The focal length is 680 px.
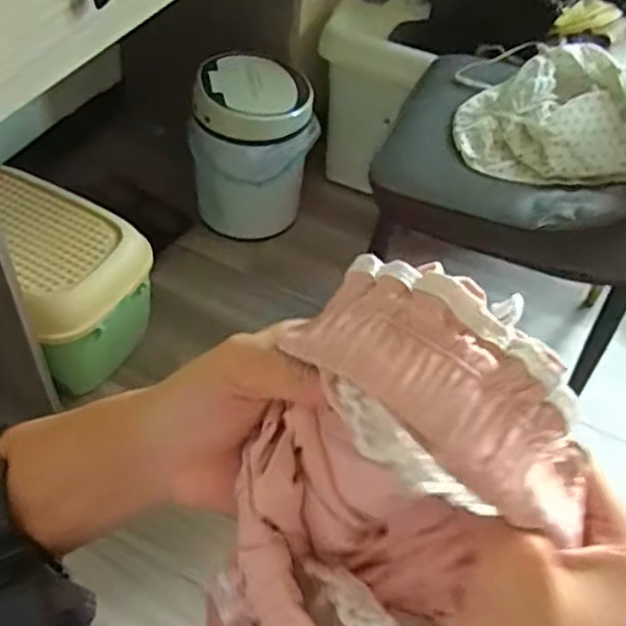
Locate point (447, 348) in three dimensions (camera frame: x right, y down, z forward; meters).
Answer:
(0.047, 0.013, 0.244)

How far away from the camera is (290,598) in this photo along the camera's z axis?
0.836ft

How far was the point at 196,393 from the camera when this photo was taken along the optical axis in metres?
0.27

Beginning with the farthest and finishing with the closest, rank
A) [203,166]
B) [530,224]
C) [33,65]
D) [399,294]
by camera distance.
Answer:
[203,166] → [530,224] → [33,65] → [399,294]

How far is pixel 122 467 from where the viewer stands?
28.1 cm

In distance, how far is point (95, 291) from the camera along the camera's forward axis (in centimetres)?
108.9

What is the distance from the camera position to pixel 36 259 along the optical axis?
1098mm

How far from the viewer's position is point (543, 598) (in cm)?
23.3

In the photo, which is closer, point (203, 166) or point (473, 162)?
point (473, 162)

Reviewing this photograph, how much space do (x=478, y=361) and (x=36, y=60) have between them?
686 mm

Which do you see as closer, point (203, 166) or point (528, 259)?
point (528, 259)

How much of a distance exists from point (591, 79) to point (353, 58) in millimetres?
488

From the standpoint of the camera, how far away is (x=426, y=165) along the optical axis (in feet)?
3.45

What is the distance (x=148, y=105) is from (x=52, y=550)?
4.949 ft

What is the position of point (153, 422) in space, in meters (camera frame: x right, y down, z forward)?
(-0.065, 0.045, 0.274)

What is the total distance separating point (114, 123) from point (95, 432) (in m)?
1.52

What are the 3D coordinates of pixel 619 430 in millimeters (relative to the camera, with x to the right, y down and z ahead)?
(557, 214, 1292)

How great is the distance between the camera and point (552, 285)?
138.5 cm

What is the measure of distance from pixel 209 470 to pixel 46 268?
92.0 centimetres

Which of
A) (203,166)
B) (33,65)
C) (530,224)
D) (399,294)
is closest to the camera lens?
(399,294)

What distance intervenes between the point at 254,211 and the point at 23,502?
123.1 centimetres

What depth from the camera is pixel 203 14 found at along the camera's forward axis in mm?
1480

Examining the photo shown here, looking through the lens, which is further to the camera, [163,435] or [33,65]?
[33,65]
